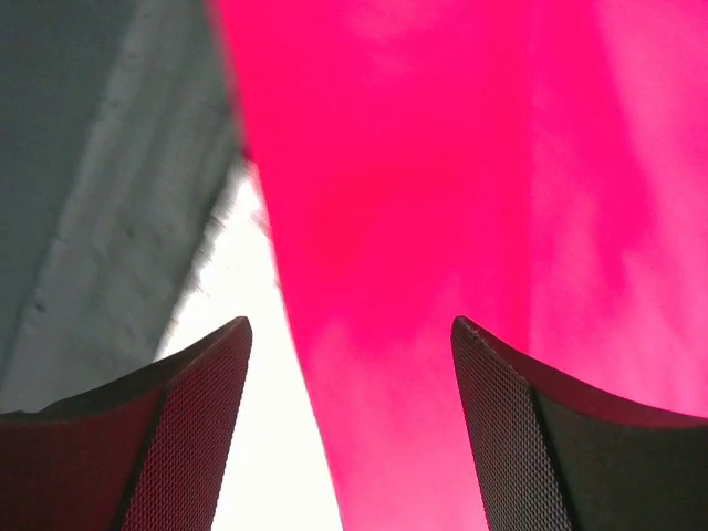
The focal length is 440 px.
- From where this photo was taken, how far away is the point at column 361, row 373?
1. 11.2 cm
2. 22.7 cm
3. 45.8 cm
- 2. 22.7 cm
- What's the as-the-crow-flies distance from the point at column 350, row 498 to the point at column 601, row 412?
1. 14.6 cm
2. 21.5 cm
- 2. 21.5 cm
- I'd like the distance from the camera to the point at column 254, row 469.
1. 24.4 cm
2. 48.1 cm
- 1. 24.4 cm
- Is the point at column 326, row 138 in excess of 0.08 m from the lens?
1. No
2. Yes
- 2. Yes
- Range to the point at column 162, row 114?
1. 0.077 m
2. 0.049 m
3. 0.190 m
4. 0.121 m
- 3. 0.190 m
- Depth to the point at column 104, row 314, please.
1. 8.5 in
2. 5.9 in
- 1. 8.5 in
